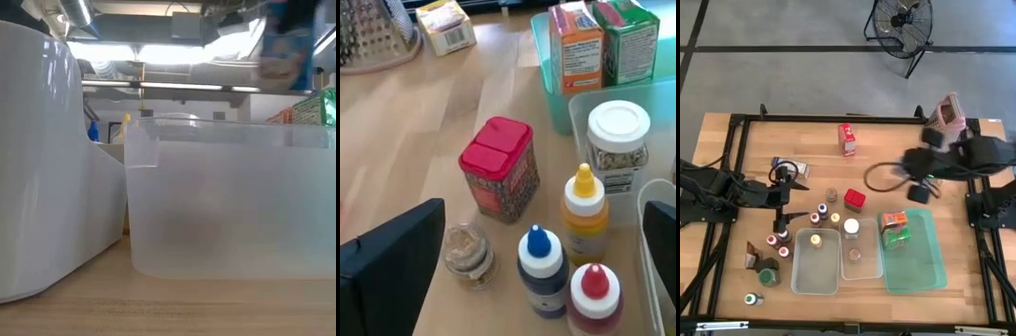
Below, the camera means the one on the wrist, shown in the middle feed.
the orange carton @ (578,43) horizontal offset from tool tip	52mm to the right
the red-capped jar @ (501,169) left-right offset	20mm to the left
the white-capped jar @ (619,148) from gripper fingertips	151mm
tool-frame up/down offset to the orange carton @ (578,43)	50mm up
